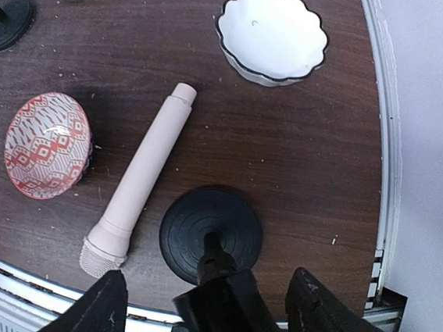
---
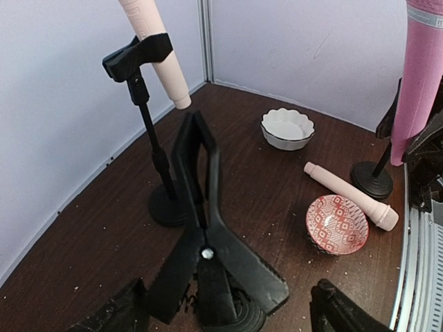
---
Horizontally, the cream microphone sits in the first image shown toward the left.
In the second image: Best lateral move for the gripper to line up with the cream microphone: right.
